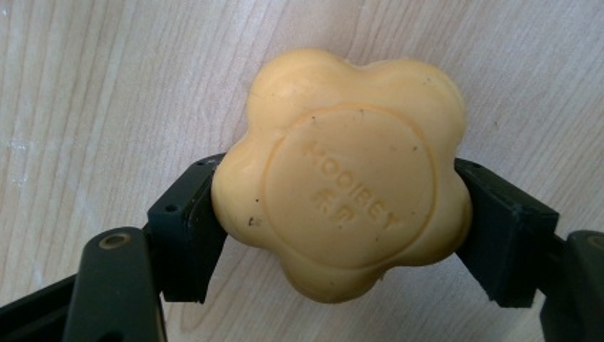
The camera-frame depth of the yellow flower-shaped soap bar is six centimetres.
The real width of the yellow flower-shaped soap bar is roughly five centimetres.
